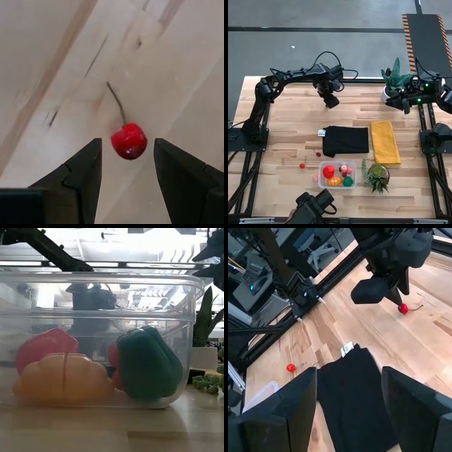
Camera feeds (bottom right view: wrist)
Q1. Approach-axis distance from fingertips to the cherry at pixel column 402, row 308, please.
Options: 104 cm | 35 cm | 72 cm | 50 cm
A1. 35 cm

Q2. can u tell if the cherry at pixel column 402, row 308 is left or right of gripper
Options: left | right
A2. right

